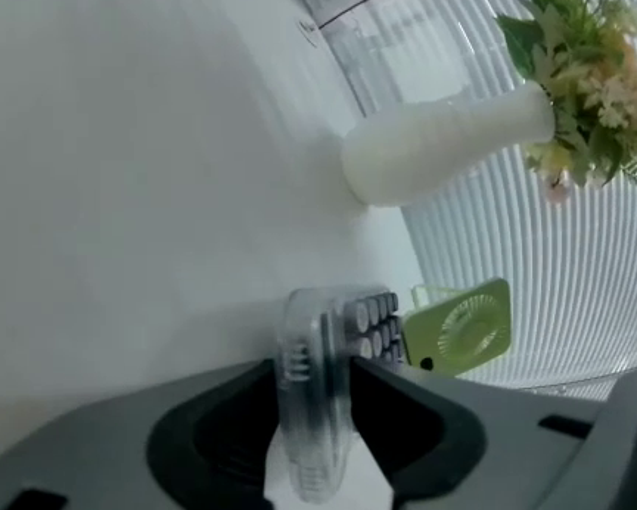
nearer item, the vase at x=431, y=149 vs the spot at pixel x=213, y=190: the spot at pixel x=213, y=190
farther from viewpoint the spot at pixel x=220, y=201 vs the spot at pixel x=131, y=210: the spot at pixel x=220, y=201
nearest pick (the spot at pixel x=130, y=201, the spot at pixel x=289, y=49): the spot at pixel x=130, y=201
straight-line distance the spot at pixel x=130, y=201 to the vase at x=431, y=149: 22.2 centimeters
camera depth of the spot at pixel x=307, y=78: 21.0 centimeters
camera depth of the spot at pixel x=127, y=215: 6.6 centimeters
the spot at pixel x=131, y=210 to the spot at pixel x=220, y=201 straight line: 4.2 centimeters
